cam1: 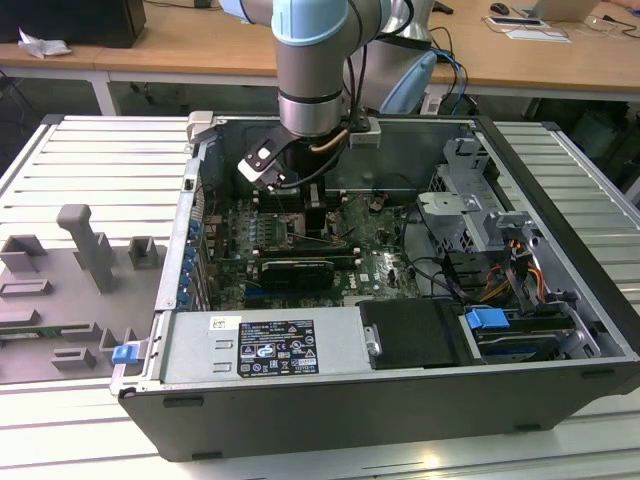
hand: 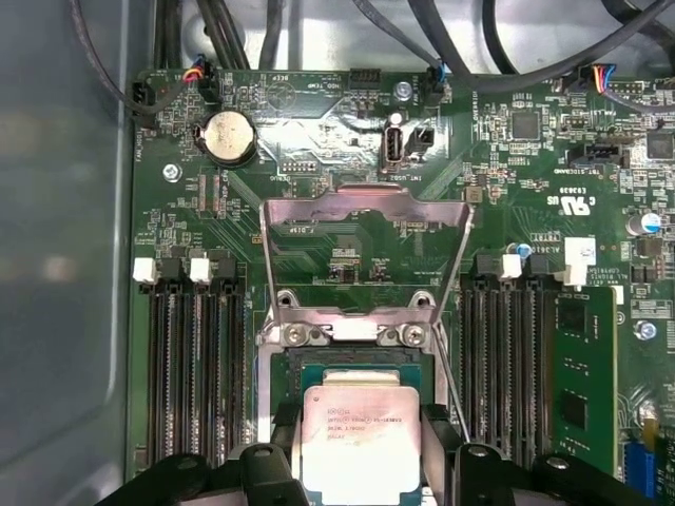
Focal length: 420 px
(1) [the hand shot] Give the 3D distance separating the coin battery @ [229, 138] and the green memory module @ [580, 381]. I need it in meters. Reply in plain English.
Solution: Between the coin battery @ [229, 138] and the green memory module @ [580, 381], the distance is 0.160m.
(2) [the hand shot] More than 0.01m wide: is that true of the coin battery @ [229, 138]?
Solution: yes
